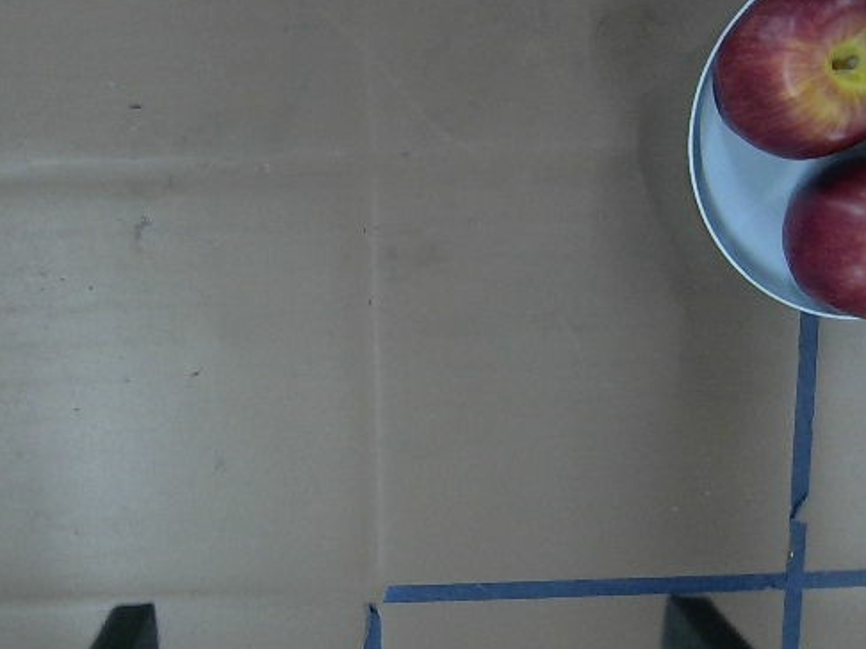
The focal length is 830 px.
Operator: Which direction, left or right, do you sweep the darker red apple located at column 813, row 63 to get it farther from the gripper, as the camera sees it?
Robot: right
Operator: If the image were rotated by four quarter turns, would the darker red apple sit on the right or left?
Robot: right
